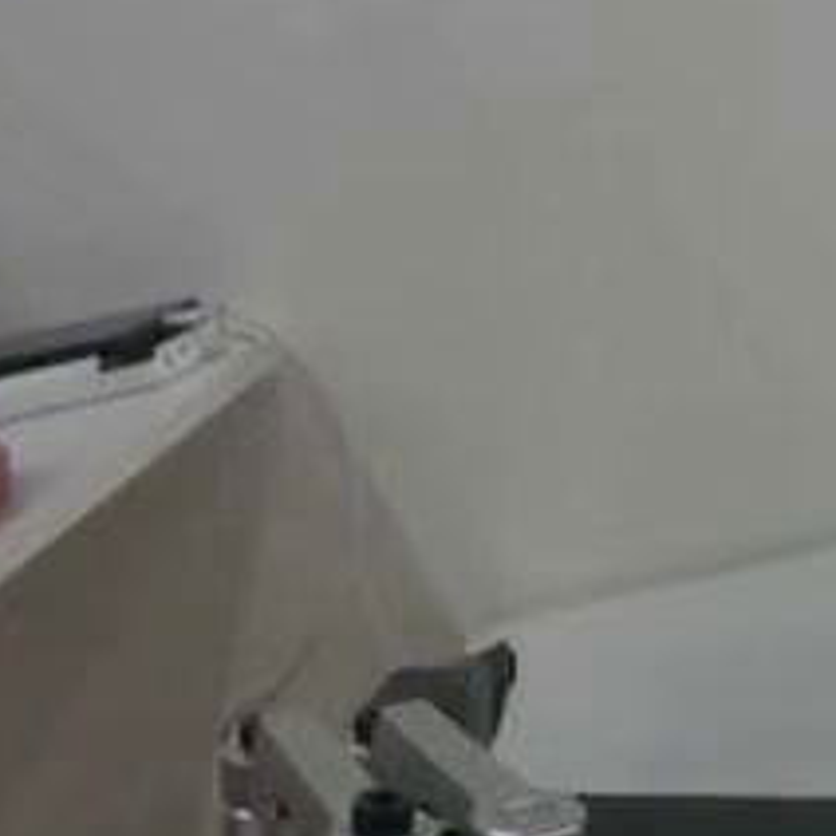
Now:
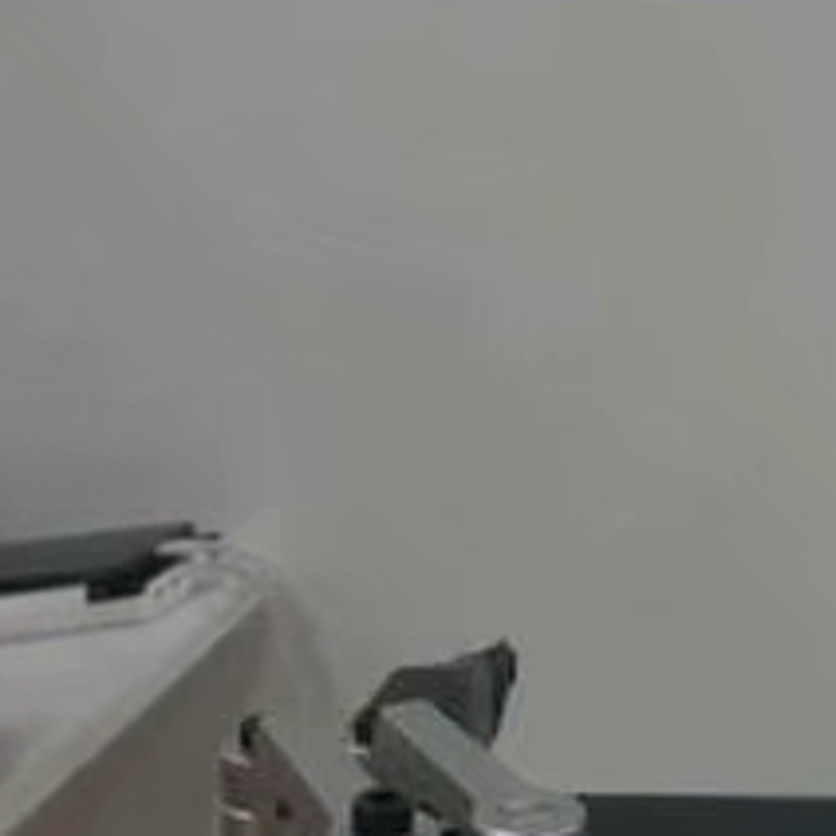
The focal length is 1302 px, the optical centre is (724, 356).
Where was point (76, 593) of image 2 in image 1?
[89, 364]
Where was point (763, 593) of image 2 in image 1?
[757, 331]
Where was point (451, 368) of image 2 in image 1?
[437, 127]
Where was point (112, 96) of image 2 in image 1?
out of view
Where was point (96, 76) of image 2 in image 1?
out of view
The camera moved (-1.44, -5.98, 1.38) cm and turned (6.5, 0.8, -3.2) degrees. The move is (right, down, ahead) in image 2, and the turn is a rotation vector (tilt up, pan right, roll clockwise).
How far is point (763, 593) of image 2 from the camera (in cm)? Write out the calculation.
In image 1: (757, 331)
Lens distortion: small
With the camera's turn undone = (757, 331) rotated by (-6.5, -0.8, 3.2) degrees = (736, 480)
Disparity in y = 480 − 593 = -113 px
Pixels from centre = 480 − 356 = 124 px
Depth = (focal length × move down − pixels from centre × move ahead) / disparity = (1302 × (-5.98) − 124 × 1.38) / (-113) = (-7785.96 − 171.12) / (-113) = -7957.08 / (-113) = 70.4 cm
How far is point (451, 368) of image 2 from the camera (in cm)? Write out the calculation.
In image 1: (437, 127)
Lens distortion: small
With the camera's turn undone = (437, 127) rotated by (-6.5, -0.8, 3.2) degrees = (431, 260)
Disparity in y = 260 − 368 = -108 px
Pixels from centre = 260 − 356 = -96 px
Depth = (focal length × move down − pixels from centre × move ahead) / disparity = (1302 × (-5.98) − (-96) × 1.38) / (-108) = (-7785.96 − (-132.48)) / (-108) = -7653.48 / (-108) = 70.9 cm
